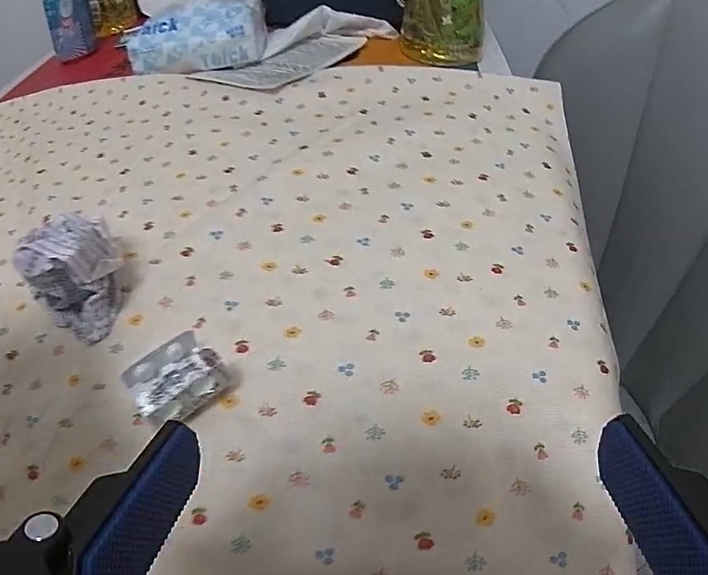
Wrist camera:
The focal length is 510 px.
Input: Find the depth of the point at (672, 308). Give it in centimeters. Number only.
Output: 47.3
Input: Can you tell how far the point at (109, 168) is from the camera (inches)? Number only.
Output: 14.3
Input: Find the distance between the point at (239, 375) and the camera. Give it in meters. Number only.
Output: 0.232
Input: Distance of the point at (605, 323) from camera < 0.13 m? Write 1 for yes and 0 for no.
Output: 0
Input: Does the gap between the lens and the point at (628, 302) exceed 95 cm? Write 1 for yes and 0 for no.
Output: 0
